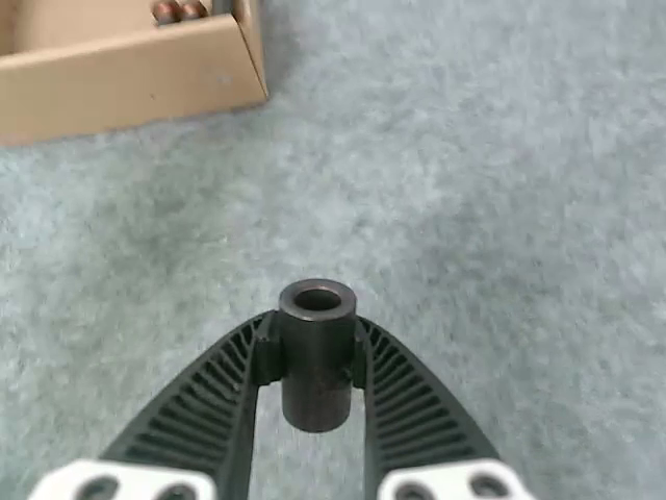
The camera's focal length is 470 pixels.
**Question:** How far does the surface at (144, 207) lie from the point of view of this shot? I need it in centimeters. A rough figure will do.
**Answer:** 30

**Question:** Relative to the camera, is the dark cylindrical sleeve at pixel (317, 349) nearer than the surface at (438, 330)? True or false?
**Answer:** True

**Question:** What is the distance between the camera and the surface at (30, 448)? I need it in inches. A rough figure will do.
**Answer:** 10

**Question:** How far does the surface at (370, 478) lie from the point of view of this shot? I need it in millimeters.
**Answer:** 83

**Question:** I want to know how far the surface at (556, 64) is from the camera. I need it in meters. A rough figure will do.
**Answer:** 0.31

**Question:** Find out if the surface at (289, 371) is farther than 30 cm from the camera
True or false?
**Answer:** False

